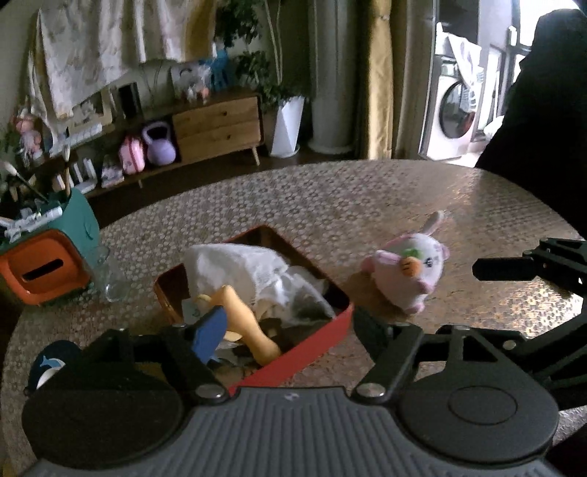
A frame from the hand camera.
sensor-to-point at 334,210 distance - 51.7cm
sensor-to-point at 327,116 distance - 165.7cm
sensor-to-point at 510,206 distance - 52.4cm
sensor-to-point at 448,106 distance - 154.3cm
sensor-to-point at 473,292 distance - 35.4cm
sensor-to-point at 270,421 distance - 5.0cm
